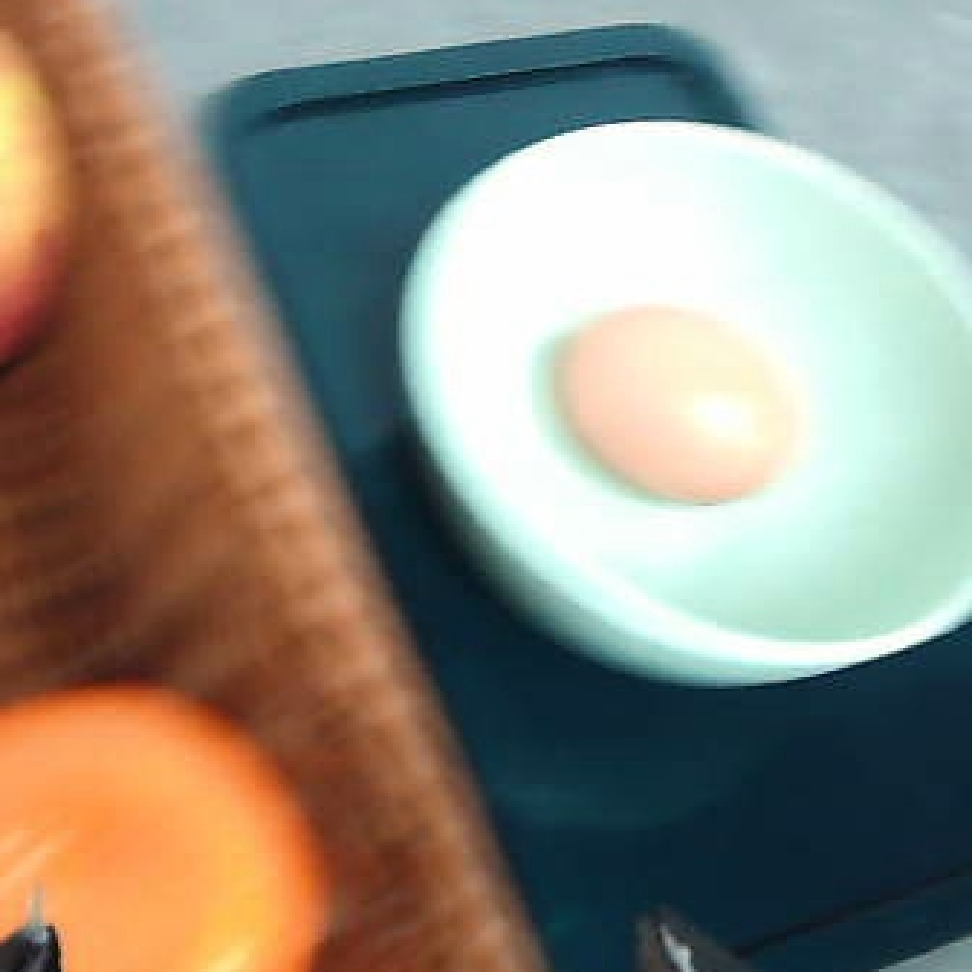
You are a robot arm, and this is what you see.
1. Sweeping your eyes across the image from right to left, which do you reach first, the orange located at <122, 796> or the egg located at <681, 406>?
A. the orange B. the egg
B. the egg
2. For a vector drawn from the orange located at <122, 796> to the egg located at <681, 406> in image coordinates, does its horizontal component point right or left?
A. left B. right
B. right
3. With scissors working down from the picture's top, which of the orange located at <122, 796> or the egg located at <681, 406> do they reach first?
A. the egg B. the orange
A. the egg
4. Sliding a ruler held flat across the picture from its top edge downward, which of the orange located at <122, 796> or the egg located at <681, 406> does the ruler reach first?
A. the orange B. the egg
B. the egg
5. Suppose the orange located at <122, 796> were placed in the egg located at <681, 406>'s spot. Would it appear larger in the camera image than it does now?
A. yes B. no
B. no
